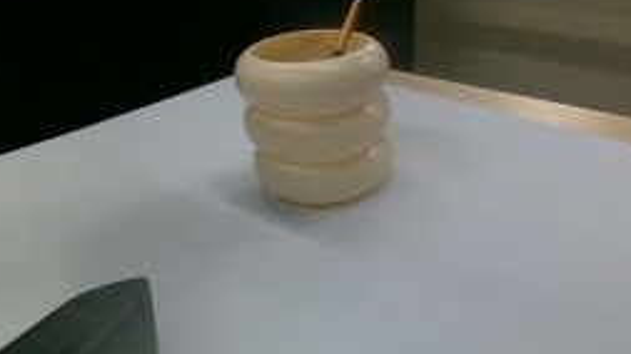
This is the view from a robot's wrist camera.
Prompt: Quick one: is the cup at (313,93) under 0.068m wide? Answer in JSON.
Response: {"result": false}

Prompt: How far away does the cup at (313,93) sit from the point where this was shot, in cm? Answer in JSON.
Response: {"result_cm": 32.7}

